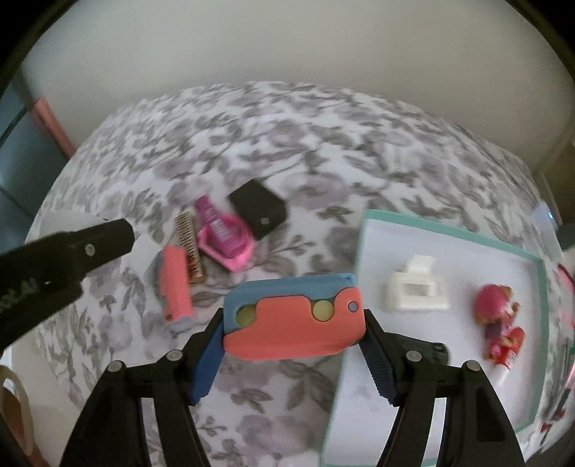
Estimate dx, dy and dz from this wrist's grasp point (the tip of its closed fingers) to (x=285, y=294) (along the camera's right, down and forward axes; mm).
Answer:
(-4, -17, -28)

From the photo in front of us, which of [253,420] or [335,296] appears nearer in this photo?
[335,296]

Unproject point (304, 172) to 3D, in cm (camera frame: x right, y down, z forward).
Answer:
(1.5, -9.6, 25.4)

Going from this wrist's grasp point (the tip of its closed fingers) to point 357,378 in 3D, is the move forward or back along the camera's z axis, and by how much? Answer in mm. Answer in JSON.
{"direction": "forward", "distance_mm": 33}

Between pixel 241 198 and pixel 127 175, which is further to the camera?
pixel 127 175

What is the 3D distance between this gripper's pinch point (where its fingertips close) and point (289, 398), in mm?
94

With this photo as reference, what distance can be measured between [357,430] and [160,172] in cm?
39.9

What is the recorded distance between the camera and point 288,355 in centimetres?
9.5

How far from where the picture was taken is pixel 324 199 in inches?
9.32

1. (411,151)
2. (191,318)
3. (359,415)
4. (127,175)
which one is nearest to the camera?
(359,415)

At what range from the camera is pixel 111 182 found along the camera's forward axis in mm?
291

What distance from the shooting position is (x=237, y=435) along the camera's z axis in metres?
0.146

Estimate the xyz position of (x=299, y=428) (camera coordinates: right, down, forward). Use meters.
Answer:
(0.007, 0.153, 0.148)

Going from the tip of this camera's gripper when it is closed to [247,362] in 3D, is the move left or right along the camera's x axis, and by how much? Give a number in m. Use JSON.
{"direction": "left", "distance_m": 0.040}

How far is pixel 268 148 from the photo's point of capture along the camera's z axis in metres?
0.276

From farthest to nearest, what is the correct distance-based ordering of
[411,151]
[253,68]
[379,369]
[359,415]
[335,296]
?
1. [253,68]
2. [411,151]
3. [359,415]
4. [335,296]
5. [379,369]

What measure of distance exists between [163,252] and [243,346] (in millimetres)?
140

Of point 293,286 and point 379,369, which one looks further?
point 293,286

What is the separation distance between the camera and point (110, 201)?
267mm

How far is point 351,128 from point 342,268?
8.77 inches

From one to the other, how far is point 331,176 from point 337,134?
8.5cm

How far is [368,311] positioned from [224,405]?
6.20 inches

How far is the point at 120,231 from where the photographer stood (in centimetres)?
7.8

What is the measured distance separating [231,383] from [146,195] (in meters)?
0.269

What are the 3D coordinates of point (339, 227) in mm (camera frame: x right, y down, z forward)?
(49, -26, 223)

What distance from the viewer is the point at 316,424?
0.489 feet

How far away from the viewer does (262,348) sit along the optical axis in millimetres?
92
